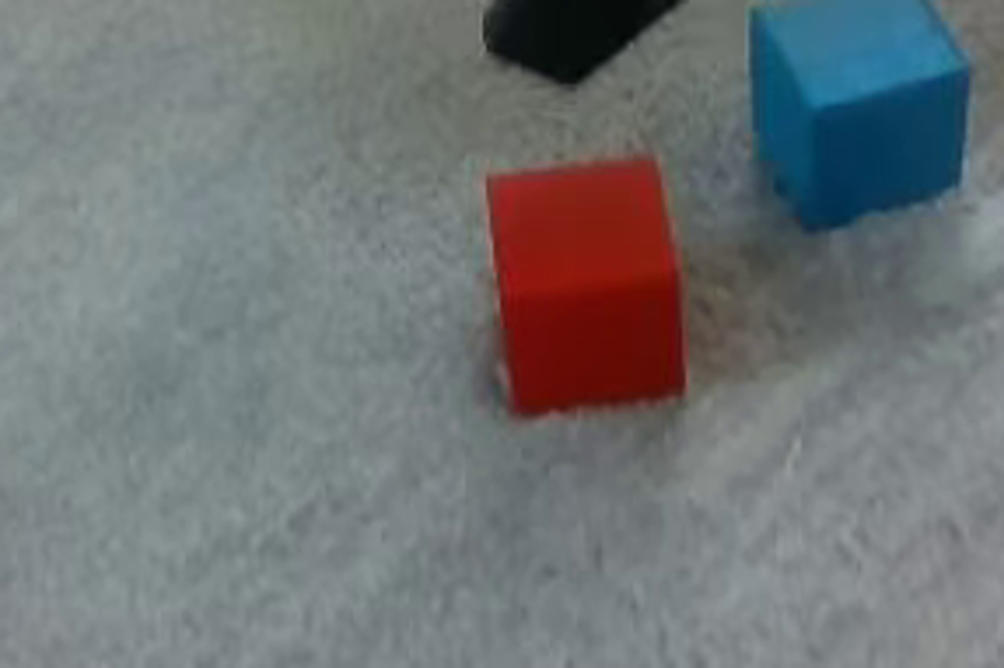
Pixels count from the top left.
- Poking the red cube near [578, 232] so it drifts toward the blue cube near [858, 64]: right or left side, as the camera sees it?
= left
- Would a person facing the camera need to reach to their left to get the blue cube near [858, 64]?
= yes
